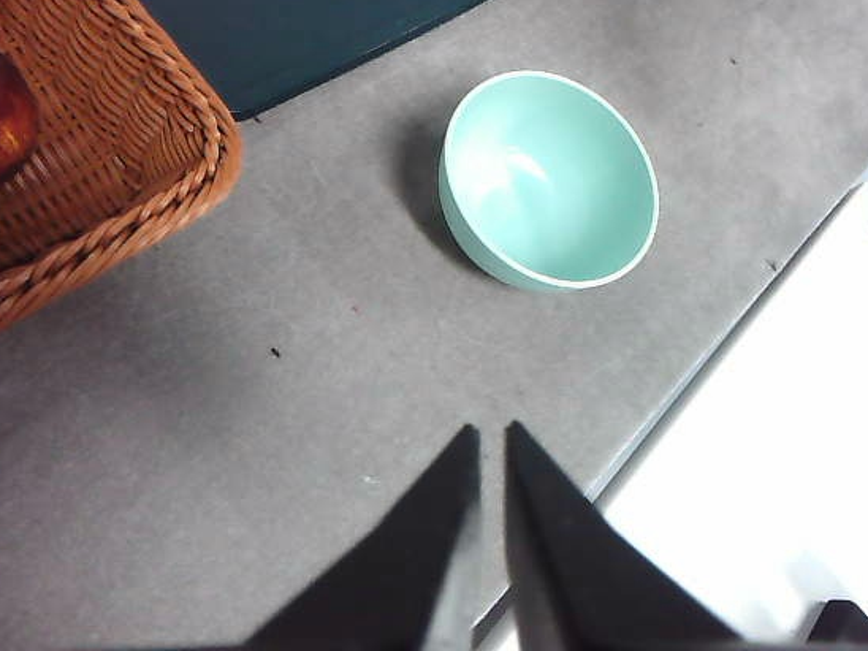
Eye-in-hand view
the basket seen at [118, 160] vs the teal bowl seen at [548, 181] nearer - the basket
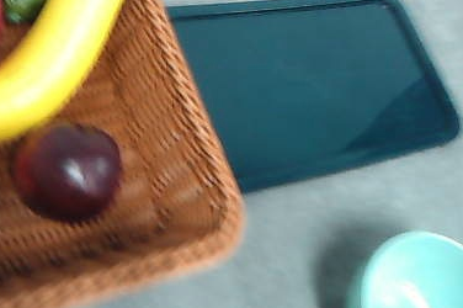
the plum seen at [68, 170] vs the wicker basket seen at [195, 226] nearer - the plum
